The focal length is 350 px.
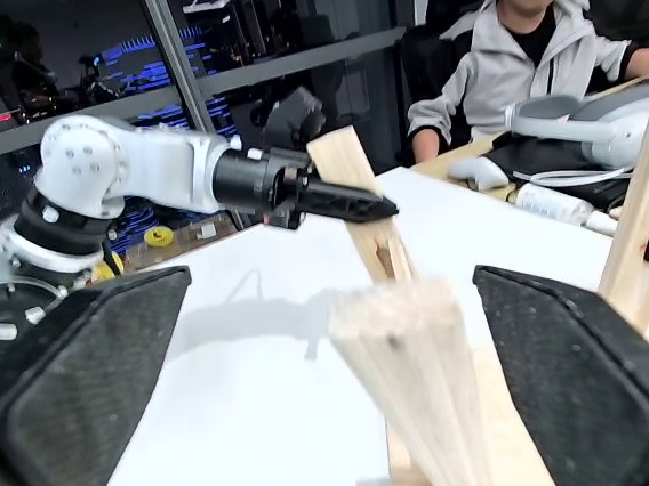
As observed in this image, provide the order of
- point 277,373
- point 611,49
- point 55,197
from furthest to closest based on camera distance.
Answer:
point 611,49, point 277,373, point 55,197

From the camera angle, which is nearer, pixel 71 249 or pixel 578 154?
pixel 71 249

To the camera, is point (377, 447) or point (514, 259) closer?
point (377, 447)

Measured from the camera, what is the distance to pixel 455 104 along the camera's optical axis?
1077mm

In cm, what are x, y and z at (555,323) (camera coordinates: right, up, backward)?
(4.4, -1.5, -6.5)

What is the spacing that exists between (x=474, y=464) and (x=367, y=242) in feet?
0.52

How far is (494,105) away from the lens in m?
1.06

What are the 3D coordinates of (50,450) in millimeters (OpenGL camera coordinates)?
(-41, -31, -52)

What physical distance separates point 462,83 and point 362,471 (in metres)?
1.08

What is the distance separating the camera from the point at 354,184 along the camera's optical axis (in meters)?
0.26

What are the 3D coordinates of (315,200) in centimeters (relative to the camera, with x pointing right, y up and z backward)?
(-0.6, 3.2, -25.7)

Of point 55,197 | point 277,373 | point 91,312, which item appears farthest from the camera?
point 277,373

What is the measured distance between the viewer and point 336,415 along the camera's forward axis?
1.035 feet

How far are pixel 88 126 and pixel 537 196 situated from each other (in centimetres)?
54.9

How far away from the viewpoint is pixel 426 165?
0.77 m

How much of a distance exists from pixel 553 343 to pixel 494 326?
2.4cm

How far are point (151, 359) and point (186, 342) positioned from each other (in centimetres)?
40.3

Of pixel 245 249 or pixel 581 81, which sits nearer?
pixel 245 249

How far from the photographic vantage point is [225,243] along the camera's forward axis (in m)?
0.65

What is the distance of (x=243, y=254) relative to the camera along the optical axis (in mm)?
598

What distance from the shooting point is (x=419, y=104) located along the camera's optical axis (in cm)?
109.0

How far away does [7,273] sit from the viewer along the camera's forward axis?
26.7 centimetres

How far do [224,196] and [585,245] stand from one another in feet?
1.44
